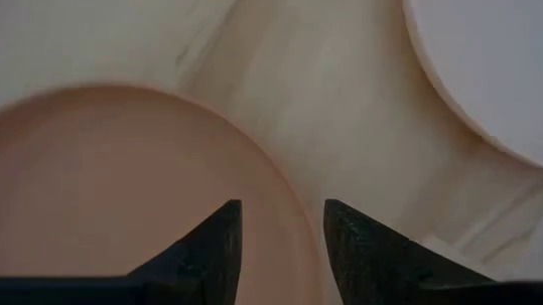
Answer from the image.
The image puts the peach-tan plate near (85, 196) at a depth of 146 millimetres.
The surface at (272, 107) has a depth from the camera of 156 millimetres.
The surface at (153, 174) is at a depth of 150 millimetres.
